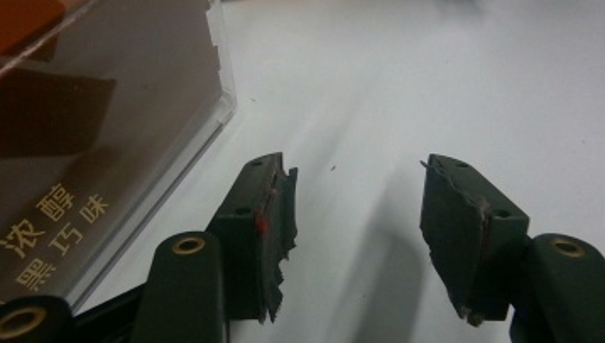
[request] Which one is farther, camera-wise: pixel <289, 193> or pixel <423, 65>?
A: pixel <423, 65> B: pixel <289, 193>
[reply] A: pixel <423, 65>
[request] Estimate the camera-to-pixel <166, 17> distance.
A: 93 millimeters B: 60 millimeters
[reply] A: 93 millimeters
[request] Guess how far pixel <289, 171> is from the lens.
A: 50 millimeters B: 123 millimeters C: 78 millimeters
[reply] B: 123 millimeters
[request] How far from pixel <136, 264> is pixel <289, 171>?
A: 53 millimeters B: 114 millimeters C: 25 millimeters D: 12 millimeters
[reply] A: 53 millimeters
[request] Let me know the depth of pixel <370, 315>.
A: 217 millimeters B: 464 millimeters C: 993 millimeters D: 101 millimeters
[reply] D: 101 millimeters
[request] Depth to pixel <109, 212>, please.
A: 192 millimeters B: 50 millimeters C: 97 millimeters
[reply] C: 97 millimeters
